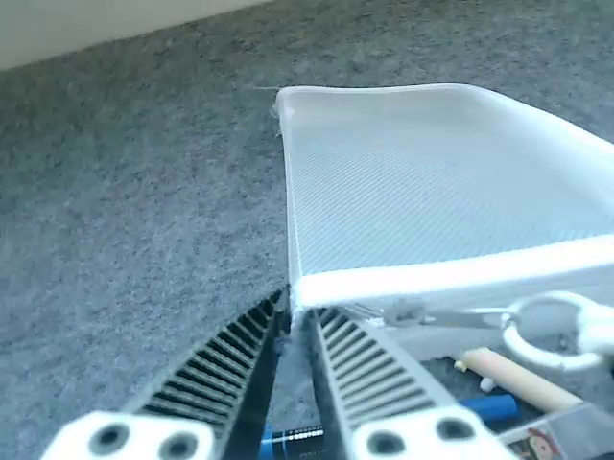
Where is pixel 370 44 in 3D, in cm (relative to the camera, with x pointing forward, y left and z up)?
(36.3, -5.3, 15.3)

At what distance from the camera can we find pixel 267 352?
0.099m

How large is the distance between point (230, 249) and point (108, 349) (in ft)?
0.273

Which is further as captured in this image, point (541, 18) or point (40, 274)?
point (541, 18)

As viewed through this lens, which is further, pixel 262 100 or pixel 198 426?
pixel 262 100

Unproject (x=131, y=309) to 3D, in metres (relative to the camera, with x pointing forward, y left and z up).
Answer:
(0.244, 0.098, -0.046)

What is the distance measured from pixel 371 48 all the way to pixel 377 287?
297 mm

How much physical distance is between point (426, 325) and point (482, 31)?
12.25 inches

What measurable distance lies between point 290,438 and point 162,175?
0.197 meters

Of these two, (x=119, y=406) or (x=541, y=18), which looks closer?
(x=119, y=406)

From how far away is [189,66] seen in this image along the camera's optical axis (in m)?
0.386

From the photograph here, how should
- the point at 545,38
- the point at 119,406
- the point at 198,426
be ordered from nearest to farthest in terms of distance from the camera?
1. the point at 198,426
2. the point at 119,406
3. the point at 545,38

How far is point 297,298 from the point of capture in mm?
116

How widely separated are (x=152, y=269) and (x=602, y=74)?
325 mm

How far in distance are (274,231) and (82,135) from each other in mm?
197

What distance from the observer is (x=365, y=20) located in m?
0.387

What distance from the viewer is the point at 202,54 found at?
15.55 inches

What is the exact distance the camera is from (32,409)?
8.58 inches

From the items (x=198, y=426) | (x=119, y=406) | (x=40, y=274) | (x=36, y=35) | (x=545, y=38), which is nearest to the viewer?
(x=198, y=426)

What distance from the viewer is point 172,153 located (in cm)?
31.9

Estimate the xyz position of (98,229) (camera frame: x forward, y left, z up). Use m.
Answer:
(0.285, 0.136, -0.001)

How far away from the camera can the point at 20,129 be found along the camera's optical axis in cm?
36.7

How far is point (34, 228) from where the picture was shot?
29.4cm
